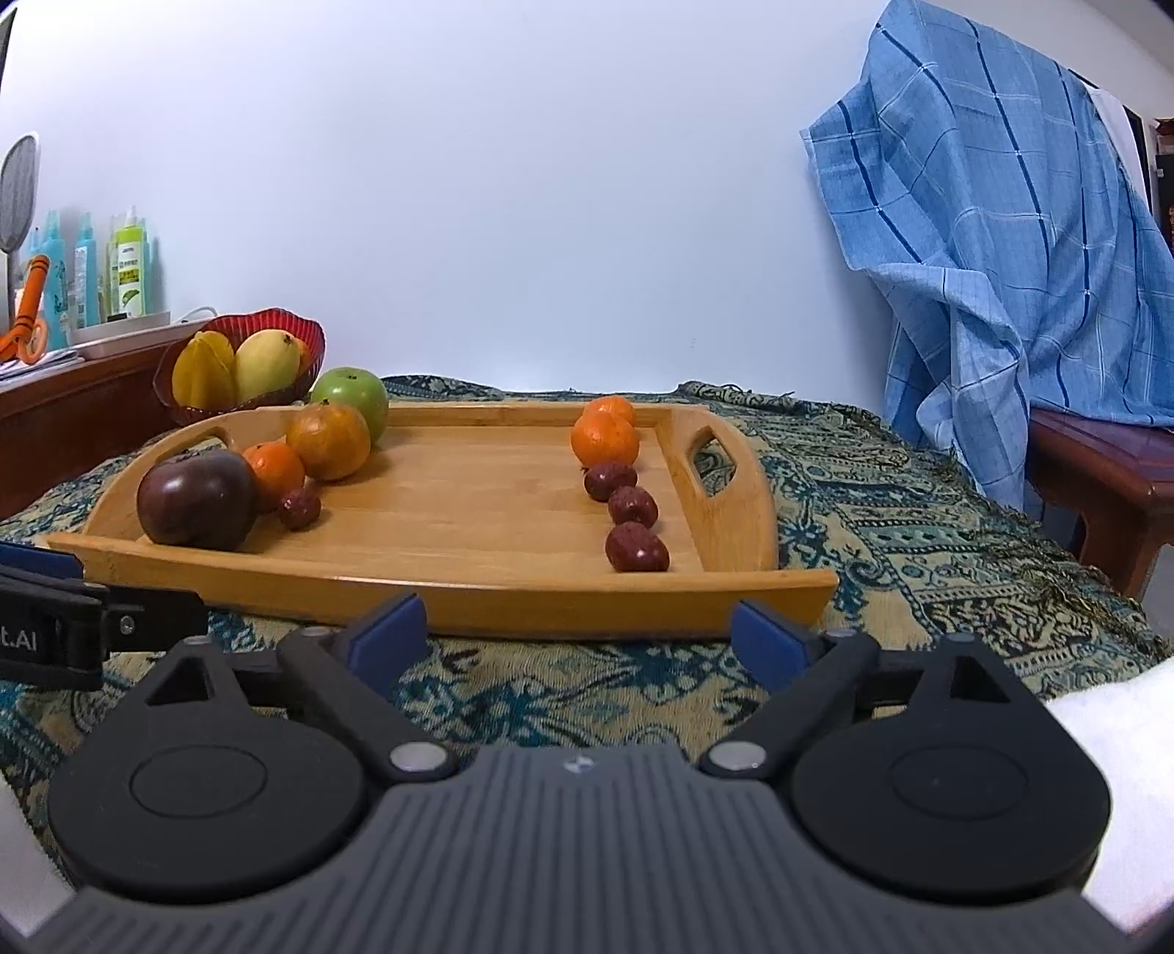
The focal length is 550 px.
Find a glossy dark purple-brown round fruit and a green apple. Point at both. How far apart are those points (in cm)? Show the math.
Glossy dark purple-brown round fruit: pixel (633, 548), depth ≈ 21.1 cm
Green apple: pixel (344, 385), depth ≈ 34.7 cm
Offset in the image plane ≈ 20.3 cm
Depth offset = 34.7 - 21.1 = 13.6 cm
Distance = √(offset in the image plane² + depth offset²) = √(20.3² + 13.6²) = 24.4 cm
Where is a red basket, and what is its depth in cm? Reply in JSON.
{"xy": [312, 336], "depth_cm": 59.3}
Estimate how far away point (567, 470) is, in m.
0.334
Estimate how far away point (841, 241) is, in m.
0.602
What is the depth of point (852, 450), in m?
0.430
